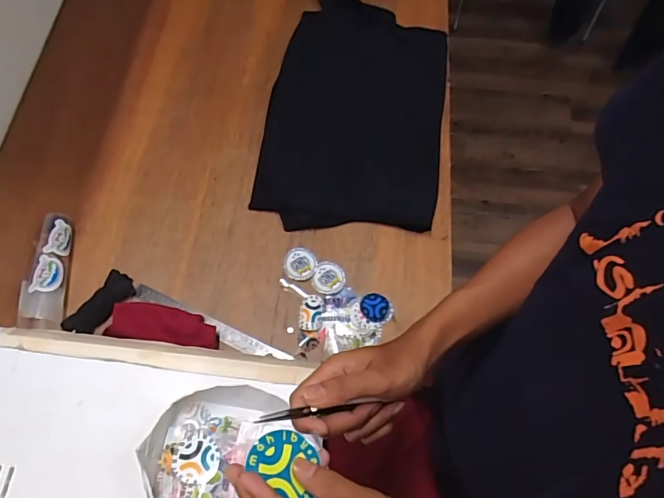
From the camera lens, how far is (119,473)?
53.3cm

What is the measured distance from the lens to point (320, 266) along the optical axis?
80.3cm

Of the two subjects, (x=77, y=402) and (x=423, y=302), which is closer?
(x=77, y=402)

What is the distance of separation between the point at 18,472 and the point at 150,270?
1.195 feet

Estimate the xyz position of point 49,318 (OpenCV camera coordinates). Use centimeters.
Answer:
(-46.6, 11.6, 72.5)

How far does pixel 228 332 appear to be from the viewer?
75.2 cm

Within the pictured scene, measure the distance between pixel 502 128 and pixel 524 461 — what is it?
1.848m

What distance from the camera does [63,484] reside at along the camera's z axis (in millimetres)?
515

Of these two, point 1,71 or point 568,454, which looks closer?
point 568,454

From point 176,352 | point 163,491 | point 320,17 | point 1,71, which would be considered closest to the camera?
point 163,491

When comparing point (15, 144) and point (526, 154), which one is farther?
point (526, 154)

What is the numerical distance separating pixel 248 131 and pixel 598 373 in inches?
30.25

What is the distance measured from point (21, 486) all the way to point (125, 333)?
0.247 meters

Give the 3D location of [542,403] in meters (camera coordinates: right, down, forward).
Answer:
(0.167, 0.123, 0.347)

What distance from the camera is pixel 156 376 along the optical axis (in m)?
0.560

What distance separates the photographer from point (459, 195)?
1808 mm

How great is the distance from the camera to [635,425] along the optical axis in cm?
28.4

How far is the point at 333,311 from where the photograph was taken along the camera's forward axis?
76.9cm

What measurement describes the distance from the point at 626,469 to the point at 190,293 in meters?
0.671

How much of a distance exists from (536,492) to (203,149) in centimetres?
79.8

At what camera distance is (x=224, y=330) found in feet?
2.472

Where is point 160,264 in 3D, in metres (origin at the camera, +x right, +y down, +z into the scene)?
(-0.309, 0.029, 0.799)

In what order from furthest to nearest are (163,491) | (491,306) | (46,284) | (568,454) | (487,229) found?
(487,229) > (46,284) > (163,491) > (491,306) > (568,454)
